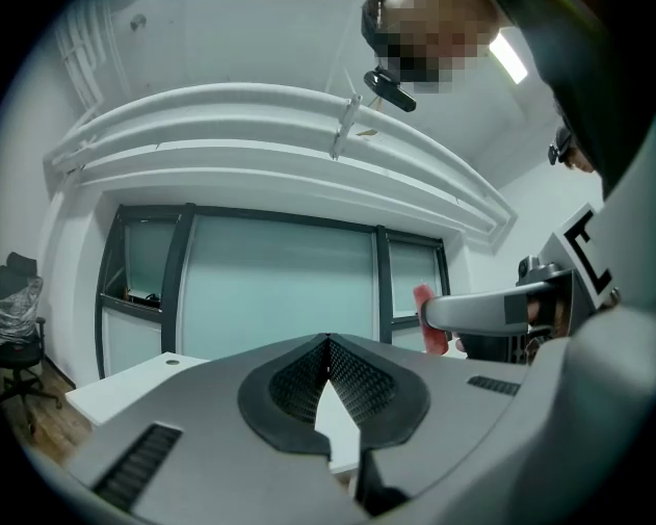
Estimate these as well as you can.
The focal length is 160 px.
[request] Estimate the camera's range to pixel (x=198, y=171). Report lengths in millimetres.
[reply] 832mm
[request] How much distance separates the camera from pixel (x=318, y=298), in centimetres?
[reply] 120.8cm
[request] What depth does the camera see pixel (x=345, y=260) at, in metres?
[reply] 1.337m
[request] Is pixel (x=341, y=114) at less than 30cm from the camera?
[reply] no
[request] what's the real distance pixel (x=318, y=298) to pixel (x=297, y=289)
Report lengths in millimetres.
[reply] 178mm
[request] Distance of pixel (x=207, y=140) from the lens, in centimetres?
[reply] 74.3cm
